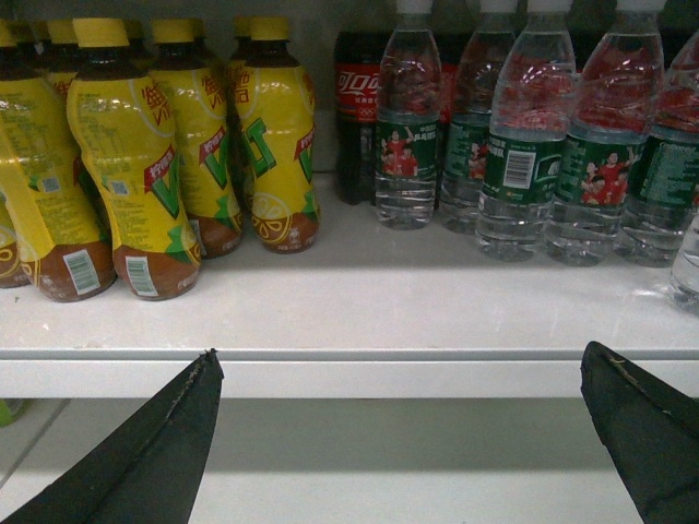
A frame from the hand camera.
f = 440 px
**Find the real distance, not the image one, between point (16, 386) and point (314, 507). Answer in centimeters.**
Roughly 30.9 cm in a straight line.

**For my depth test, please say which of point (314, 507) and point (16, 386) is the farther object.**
It would be point (314, 507).

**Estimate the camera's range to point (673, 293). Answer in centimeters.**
Somewhere near 36.1 cm.

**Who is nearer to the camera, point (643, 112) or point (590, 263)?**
Looks like point (643, 112).

